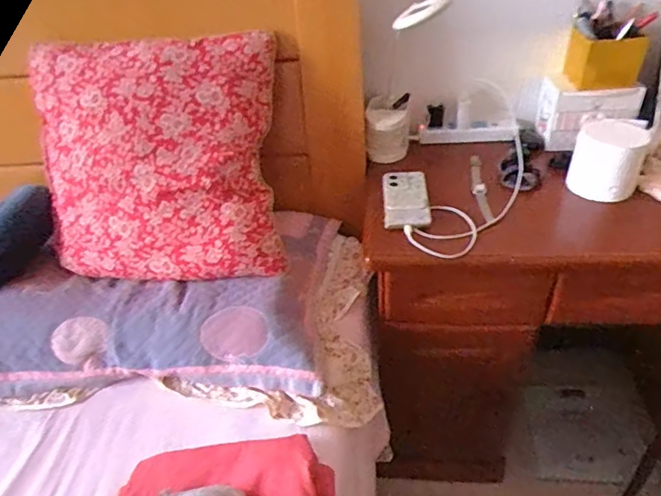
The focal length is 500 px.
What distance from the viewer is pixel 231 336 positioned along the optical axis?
82.4cm

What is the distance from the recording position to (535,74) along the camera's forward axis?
102.0cm

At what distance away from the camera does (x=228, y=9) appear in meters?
0.760

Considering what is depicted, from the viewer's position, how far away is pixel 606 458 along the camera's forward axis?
1.295 meters

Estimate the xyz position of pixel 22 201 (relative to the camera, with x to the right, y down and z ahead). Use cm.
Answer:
(-68.2, -10.2, 109.8)

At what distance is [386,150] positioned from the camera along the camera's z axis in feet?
3.387

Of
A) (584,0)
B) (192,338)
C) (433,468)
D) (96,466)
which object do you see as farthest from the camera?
(433,468)

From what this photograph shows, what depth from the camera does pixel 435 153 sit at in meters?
1.110

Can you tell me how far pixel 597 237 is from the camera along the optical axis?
38.30 inches

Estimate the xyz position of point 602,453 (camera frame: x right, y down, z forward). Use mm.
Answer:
(691, 523, 1304)

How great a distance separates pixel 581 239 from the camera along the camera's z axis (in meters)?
0.988

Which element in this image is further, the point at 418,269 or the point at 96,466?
the point at 418,269

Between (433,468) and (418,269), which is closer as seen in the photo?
(418,269)

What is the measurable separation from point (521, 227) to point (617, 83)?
0.313m

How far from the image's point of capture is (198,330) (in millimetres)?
844

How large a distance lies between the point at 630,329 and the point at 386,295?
81.5 centimetres

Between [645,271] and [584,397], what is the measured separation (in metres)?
0.550

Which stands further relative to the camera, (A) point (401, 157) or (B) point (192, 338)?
(A) point (401, 157)

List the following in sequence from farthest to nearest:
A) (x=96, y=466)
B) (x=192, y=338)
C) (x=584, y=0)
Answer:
(x=584, y=0) → (x=192, y=338) → (x=96, y=466)

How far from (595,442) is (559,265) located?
2.158ft

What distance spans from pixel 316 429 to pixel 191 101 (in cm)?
58.0

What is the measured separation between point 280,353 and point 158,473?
9.46 inches

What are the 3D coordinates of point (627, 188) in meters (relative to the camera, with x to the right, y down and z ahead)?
(0.511, -0.103, 0.878)
